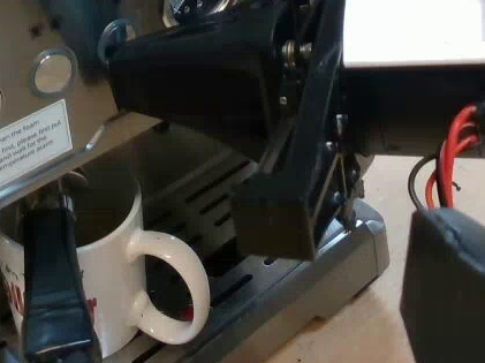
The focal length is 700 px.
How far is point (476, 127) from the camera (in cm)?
18.8
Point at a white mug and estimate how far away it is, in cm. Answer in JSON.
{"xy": [112, 261], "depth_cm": 35.9}
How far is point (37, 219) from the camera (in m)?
0.29
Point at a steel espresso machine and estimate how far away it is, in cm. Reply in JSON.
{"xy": [24, 42], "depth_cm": 23.3}
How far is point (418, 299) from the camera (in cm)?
11.5
